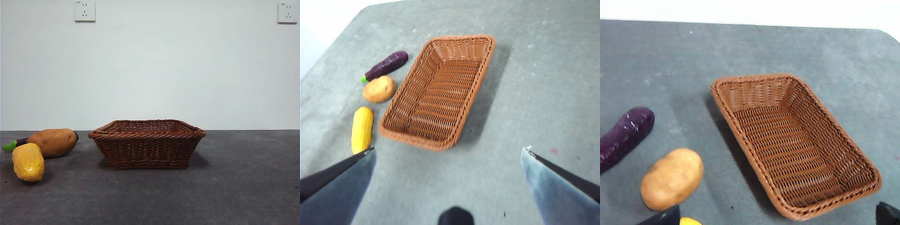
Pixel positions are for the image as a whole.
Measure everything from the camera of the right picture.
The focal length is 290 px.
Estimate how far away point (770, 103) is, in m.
0.59
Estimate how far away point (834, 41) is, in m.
0.91
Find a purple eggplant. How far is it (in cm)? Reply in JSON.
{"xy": [614, 147], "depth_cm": 40.1}
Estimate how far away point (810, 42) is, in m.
0.86
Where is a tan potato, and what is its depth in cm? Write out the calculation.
Position in the image: (672, 179)
Endpoints: (646, 205), (697, 153)
Size in pixels = sqrt((697 - 646)**2 + (205 - 153)**2) = 73 px
Real size ~ 9.1 cm
Depth = focal length * real size / size in pixels = 290 * 9.1 / 73 = 36.2 cm
